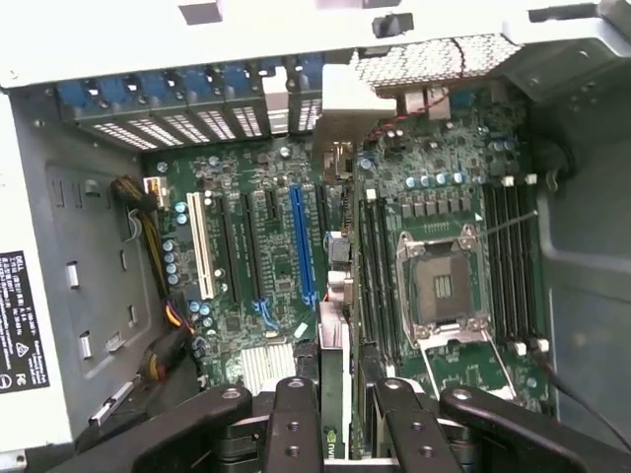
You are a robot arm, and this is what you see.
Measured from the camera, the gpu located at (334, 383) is 13.4cm away.
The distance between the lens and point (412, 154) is 32.8cm.
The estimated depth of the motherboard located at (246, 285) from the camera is 32.5cm.
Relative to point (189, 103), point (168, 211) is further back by 10.7cm.
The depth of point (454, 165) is 33.1cm.
